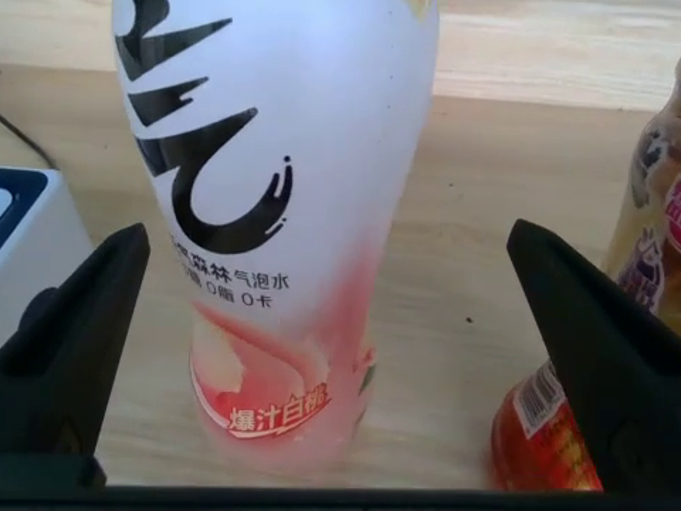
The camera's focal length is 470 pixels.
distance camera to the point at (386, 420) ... 0.186 m
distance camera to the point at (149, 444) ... 0.169 m
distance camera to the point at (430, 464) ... 0.174 m
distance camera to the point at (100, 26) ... 0.448 m
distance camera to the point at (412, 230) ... 0.282 m
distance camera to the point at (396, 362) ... 0.209 m
